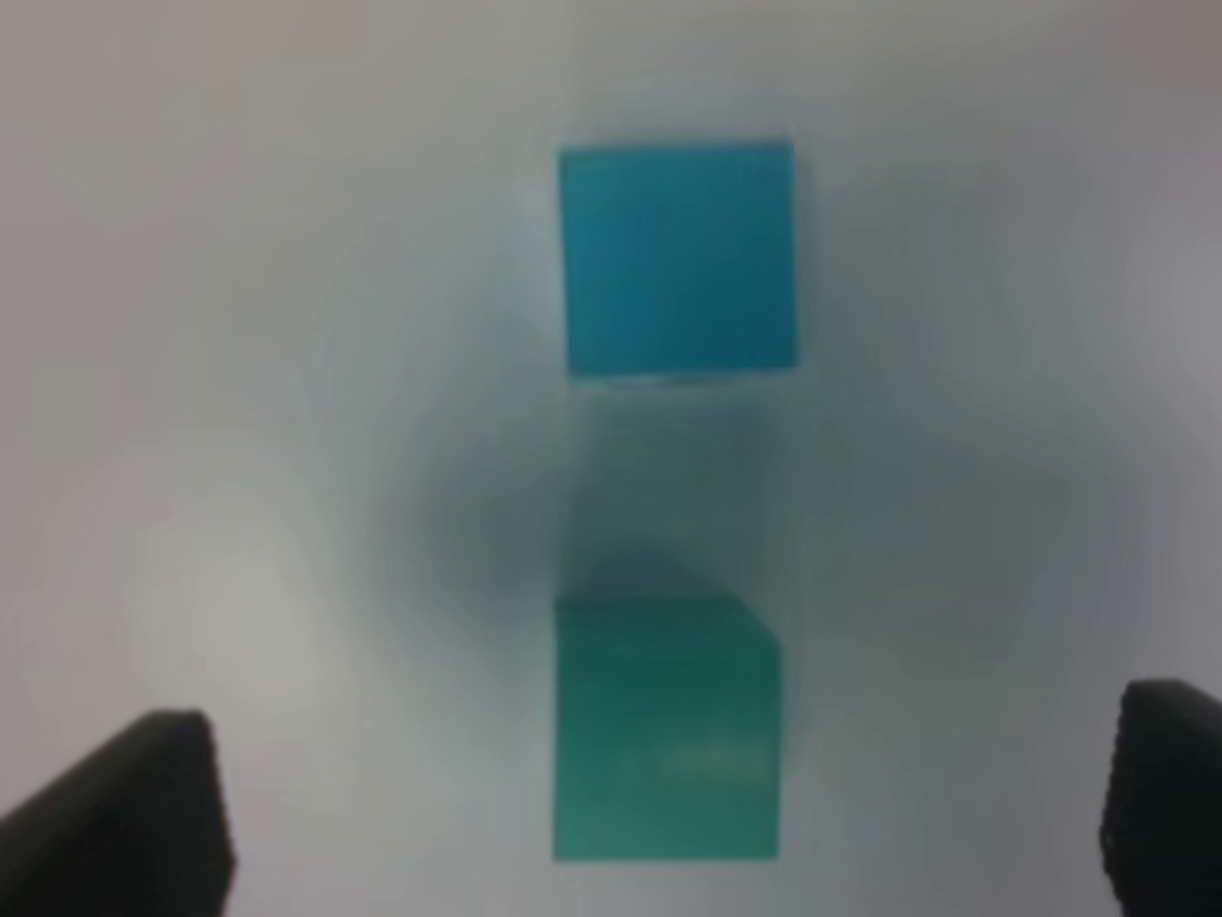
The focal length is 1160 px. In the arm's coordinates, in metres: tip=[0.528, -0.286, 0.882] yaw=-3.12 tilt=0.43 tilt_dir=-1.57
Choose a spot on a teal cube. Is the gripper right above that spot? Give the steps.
Teal cube: pixel (665, 725)
Spot straight below the gripper: (610, 653)
Error right in the picture ≈ 0.009 m
Error up in the picture ≈ -0.011 m
Picture right, in the arm's axes = (cos(yaw), sin(yaw)) = (cos(-3.12), sin(-3.12)) = (-1.000, -0.022)
Picture up, in the arm's axes = (-sin(yaw), cos(yaw)) = (0.022, -1.000)
Move = error right × picture right + error up × picture up = 0.009 × (-1.000, -0.022) + (-0.011) × (0.022, -1.000) = (-0.009, 0.011) m
Goal = tip + move = (0.528, -0.286) + (-0.009, 0.011) = (0.519, -0.275) m
Length of the move = √((-0.009)² + 0.011²) = 0.014 m
Lined up (within 0.02 m)? 0.014 < 0.02, so yes
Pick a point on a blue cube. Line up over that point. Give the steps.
Blue cube: pixel (678, 258)
Spot straight below the gripper: (610, 653)
Error right in the picture ≈ 0.010 m
Error up in the picture ≈ 0.065 m
Picture right, in the arm's axes = (cos(yaw), sin(yaw)) = (cos(-3.12), sin(-3.12)) = (-1.000, -0.022)
Picture up, in the arm's axes = (-sin(yaw), cos(yaw)) = (0.022, -1.000)
Move = error right × picture right + error up × picture up = 0.010 × (-1.000, -0.022) + 0.065 × (0.022, -1.000) = (-0.009, -0.065) m
Goal = tip + move = (0.528, -0.286) + (-0.009, -0.065) = (0.519, -0.351) m
Length of the move = √((-0.009)² + (-0.065)²) = 0.066 m
Lined up before the move (within 0.02 m)? 0.066 ≥ 0.02, so no
